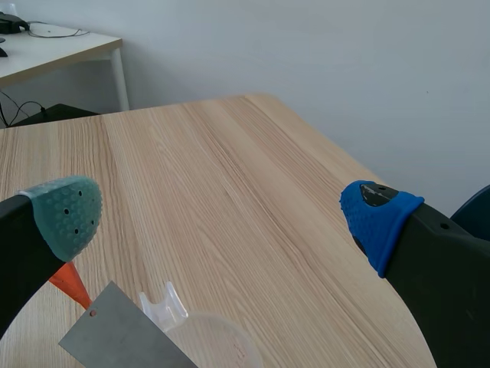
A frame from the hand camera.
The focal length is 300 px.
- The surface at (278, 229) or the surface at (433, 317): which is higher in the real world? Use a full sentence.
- Of the surface at (278, 229) and the surface at (433, 317), the surface at (433, 317) is higher.
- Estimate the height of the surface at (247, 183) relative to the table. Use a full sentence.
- Relative to the table, the height of the surface at (247, 183) is 0.0 inches.
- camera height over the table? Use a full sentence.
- The camera is 12.1 inches above the table.
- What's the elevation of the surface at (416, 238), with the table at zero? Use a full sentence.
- Measured up from the table, the surface at (416, 238) is at 9.8 inches.
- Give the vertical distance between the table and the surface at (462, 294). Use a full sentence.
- Relative to the table, the height of the surface at (462, 294) is 9.8 inches.
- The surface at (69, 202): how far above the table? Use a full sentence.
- Measured up from the table, the surface at (69, 202) is at 9.4 inches.
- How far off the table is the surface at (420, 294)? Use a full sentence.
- Relative to the table, the height of the surface at (420, 294) is 9.3 inches.
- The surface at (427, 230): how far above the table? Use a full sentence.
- The surface at (427, 230) is 10.0 inches above the table.
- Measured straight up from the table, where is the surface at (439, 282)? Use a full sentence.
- Measured up from the table, the surface at (439, 282) is at 9.7 inches.
